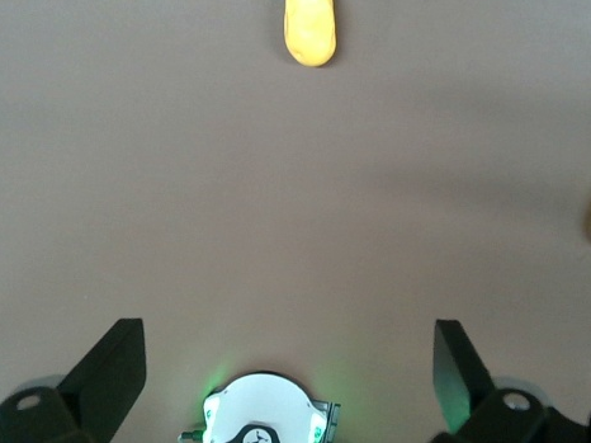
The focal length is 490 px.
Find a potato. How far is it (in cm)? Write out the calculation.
Position in the image: (308, 22)
Endpoints: (283, 22), (336, 22)
Size in the image = 336 - 283 = 53 px
Actual size ≈ 5.7 cm
Distance = focal length × actual size / size in the image = 490 × 5.7 / 53 = 52.7 cm
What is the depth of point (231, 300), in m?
0.688
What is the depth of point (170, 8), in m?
0.573
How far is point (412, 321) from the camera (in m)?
0.681
